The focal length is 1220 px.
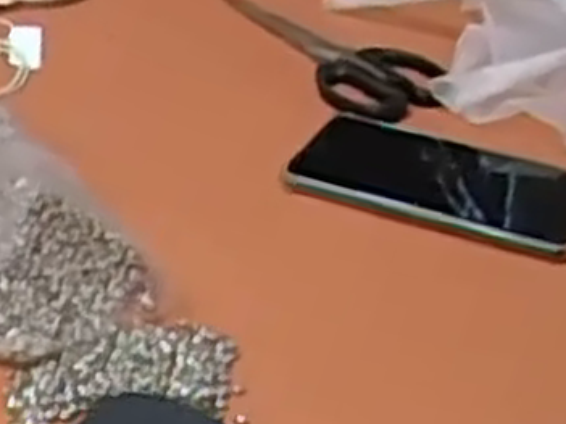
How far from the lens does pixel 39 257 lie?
22.33 inches

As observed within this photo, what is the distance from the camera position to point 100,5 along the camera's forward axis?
79.6cm

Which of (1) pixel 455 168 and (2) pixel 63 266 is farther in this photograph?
(1) pixel 455 168

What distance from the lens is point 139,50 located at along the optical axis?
2.503ft

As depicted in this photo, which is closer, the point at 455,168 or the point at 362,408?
the point at 455,168

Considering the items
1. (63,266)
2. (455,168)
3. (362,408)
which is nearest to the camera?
(63,266)

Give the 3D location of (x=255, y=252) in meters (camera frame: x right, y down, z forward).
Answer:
(-0.015, 0.023, 0.689)

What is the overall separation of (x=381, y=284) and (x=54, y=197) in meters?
0.20

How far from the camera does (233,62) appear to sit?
0.76 m

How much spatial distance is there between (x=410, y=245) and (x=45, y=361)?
9.86 inches

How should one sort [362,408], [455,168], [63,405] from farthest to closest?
[362,408]
[455,168]
[63,405]

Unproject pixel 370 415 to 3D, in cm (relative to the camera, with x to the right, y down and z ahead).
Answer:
(5.2, 12.1, 72.2)

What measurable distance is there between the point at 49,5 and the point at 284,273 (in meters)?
0.23

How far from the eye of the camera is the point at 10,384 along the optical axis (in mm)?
506

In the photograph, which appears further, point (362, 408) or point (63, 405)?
point (362, 408)

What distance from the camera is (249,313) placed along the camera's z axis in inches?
27.73

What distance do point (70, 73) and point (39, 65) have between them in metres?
0.02

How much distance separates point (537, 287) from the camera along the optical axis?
69.7cm

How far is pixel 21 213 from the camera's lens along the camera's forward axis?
0.57 metres

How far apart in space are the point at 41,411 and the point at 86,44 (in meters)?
0.32

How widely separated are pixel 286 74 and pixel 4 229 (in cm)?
24.0

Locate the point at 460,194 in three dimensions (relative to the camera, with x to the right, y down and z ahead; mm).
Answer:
(96, -10, 657)

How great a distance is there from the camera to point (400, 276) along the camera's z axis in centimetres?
69.9
